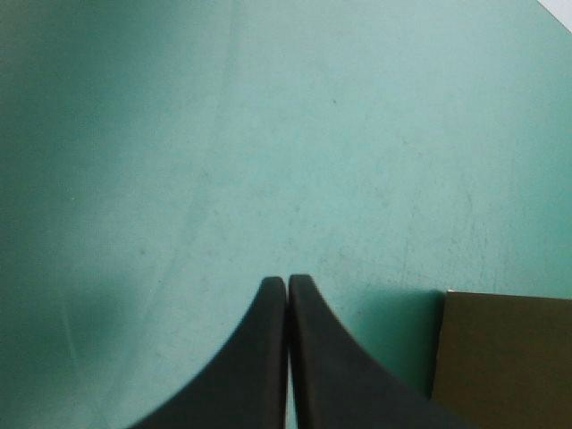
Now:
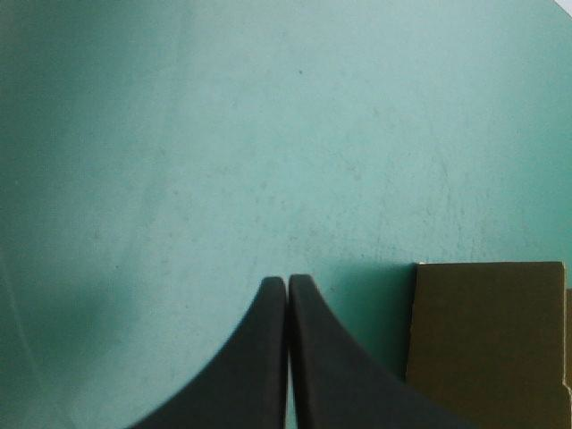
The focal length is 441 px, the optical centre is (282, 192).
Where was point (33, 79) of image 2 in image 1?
[92, 102]
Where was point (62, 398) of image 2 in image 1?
[104, 407]
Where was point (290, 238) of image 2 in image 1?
[321, 261]
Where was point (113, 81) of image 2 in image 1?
[163, 106]
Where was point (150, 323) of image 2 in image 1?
[188, 339]
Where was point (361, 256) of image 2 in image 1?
[387, 281]
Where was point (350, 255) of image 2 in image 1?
[377, 280]
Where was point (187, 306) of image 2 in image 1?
[222, 323]
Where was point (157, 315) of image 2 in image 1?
[195, 331]
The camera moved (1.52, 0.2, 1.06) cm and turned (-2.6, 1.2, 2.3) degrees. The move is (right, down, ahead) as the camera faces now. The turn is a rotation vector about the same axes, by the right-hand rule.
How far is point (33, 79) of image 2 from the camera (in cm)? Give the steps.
Match in image 1: (92, 102)
Lens distortion: small
With the camera's turn undone = (92, 102) rotated by (2.6, -1.2, -2.3) degrees = (75, 88)
Disparity in x = 75 - 33 = 42 px
Pixels from centre = 75 - 282 = -207 px
Depth = (focal length × move right - pixels from centre × move ahead) / disparity = (441 × 1.52 - (-207) × 1.06) / 42 = (670.32 - (-219.42)) / 42 = 889.74 / 42 = 21.2 cm
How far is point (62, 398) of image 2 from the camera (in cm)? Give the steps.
Match in image 1: (104, 407)
Lens distortion: small
With the camera's turn undone = (104, 407) rotated by (2.6, -1.2, -2.3) degrees = (105, 391)
Disparity in x = 105 - 62 = 43 px
Pixels from centre = 105 - 282 = -177 px
Depth = (focal length × move right - pixels from centre × move ahead) / disparity = (441 × 1.52 - (-177) × 1.06) / 43 = (670.32 - (-187.62)) / 43 = 857.94 / 43 = 20.0 cm
